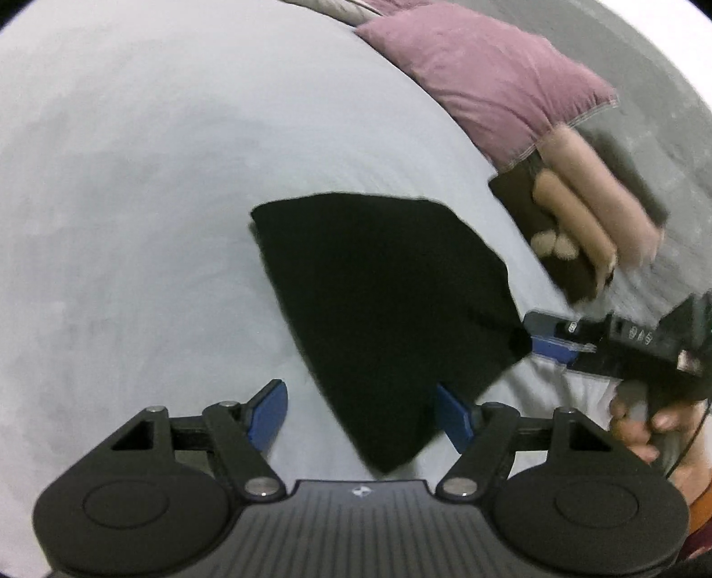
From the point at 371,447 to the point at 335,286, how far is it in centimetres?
9.3

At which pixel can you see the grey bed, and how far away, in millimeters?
(132,176), 164 millimeters

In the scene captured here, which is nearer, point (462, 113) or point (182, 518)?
point (182, 518)

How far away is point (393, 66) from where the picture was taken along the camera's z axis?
2.239 feet

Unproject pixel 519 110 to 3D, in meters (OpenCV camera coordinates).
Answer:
(0.327, -0.367, 0.550)

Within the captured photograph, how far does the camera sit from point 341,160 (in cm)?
29.6

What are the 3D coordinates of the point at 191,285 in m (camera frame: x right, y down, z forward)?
(-0.083, -0.002, 0.155)

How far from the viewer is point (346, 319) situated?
7.36 inches

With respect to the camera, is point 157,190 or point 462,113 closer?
point 157,190

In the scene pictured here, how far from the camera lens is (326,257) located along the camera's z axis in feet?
0.653

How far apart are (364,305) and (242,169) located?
131mm

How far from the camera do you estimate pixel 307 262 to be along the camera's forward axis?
19.4 cm

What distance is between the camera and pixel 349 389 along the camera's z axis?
0.550 feet

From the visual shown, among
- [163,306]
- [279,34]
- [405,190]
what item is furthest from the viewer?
[279,34]

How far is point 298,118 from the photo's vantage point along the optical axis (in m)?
0.300

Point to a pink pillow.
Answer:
[488,77]

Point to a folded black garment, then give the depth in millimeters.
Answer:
[385, 307], 198 millimeters

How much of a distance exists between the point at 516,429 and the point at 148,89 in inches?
13.15

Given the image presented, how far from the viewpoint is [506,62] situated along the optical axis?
0.552 metres

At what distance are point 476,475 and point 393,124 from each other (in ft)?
1.508
